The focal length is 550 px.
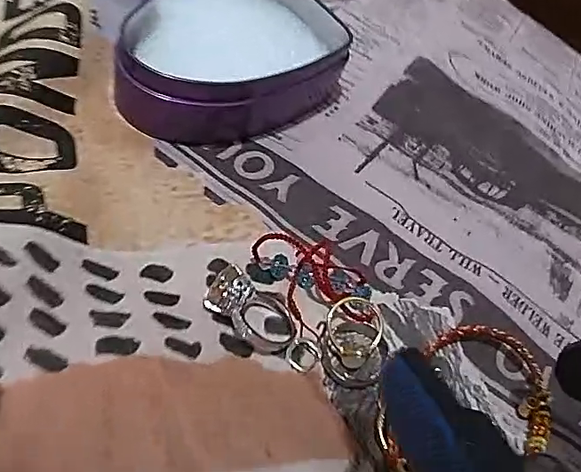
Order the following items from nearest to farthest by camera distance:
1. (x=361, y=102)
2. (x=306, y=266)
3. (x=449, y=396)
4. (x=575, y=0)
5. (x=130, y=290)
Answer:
1. (x=449, y=396)
2. (x=130, y=290)
3. (x=306, y=266)
4. (x=361, y=102)
5. (x=575, y=0)

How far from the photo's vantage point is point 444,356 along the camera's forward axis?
0.577 ft

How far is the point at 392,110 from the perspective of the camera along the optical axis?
0.827ft

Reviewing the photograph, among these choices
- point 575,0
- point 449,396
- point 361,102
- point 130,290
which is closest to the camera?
point 449,396

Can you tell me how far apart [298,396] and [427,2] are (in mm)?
267

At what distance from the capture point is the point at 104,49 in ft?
0.72

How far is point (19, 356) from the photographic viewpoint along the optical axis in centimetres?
12.7

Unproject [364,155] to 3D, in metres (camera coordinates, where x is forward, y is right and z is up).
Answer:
(0.227, 0.032, 0.033)

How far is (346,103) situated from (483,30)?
0.13 m

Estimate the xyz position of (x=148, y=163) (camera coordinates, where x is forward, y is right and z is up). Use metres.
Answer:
(0.205, -0.054, 0.028)

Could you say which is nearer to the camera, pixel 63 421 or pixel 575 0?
pixel 63 421

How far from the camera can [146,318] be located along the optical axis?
0.510 ft

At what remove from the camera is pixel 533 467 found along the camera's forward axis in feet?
0.27

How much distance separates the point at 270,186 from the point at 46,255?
3.58 inches

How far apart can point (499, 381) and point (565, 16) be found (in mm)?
2043

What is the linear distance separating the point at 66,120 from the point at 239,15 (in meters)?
0.09

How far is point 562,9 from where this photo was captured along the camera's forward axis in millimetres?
1747

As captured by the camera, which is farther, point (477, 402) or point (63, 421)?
point (477, 402)

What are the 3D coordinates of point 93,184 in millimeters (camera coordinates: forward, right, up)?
(187, -70, 18)

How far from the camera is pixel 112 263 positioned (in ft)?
0.55

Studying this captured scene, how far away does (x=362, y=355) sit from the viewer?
0.17 m

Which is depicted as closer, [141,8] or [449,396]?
[449,396]

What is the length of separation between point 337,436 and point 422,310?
58 millimetres
